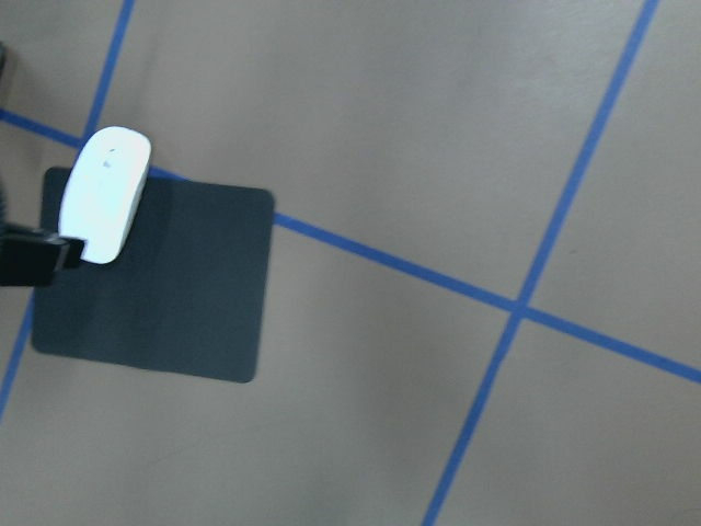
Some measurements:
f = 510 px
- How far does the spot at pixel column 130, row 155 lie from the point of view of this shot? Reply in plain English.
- The distance from the camera to the spot at pixel column 130, row 155 is 16.6 inches.
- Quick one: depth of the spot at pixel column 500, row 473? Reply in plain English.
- The distance from the camera to the spot at pixel column 500, row 473 is 16.4 inches.
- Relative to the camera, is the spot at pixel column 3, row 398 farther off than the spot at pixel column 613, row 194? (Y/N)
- Y
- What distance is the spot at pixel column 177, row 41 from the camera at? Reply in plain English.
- The spot at pixel column 177, row 41 appears at a camera distance of 16.7 inches.
